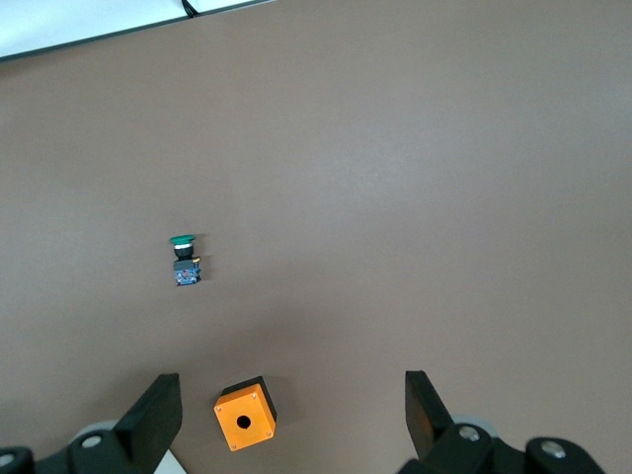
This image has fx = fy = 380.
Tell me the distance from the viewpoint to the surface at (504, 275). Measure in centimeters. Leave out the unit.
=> 63.5
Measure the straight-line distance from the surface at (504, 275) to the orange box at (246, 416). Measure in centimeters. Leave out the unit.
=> 47.4
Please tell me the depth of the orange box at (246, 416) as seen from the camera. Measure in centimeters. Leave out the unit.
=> 58.6
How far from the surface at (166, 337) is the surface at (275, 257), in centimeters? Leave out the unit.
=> 22.8
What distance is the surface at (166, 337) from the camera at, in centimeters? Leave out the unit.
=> 64.0
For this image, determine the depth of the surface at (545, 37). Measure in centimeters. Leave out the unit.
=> 60.8
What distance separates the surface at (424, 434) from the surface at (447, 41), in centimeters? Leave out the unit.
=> 64.1
